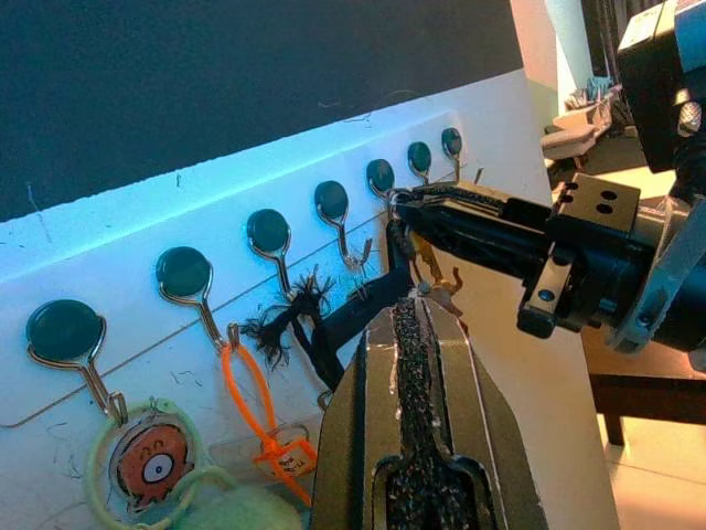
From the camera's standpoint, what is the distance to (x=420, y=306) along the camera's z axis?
0.331 feet

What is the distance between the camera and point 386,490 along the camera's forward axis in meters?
0.064

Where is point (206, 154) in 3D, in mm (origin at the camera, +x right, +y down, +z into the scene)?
(-55, -40, 167)

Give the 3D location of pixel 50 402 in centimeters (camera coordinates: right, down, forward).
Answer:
(-8.7, 4.0, 12.8)

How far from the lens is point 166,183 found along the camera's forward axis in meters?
0.156

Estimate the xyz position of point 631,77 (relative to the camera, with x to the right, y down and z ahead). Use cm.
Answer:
(9.3, -6.2, 15.3)

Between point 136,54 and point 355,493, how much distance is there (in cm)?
15.3

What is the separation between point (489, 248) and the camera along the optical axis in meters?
0.207

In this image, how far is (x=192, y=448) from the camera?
0.514ft

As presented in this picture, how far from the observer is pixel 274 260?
0.185m

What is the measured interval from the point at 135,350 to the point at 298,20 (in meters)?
0.157

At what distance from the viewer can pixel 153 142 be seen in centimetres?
15.4

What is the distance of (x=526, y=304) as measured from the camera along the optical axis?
0.175 metres

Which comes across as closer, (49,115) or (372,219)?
(49,115)

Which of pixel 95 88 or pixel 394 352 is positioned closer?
pixel 394 352

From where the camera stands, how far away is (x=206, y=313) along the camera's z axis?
0.534ft

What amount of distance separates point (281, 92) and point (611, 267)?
153 millimetres

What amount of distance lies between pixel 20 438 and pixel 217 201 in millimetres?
93

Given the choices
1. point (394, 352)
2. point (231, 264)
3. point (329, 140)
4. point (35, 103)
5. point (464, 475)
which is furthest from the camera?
point (329, 140)

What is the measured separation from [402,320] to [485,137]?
25.7 cm

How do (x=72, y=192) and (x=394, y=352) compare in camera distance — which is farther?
(x=72, y=192)

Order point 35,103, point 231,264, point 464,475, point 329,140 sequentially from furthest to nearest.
point 329,140 → point 231,264 → point 35,103 → point 464,475

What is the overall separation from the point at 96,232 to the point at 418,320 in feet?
0.344
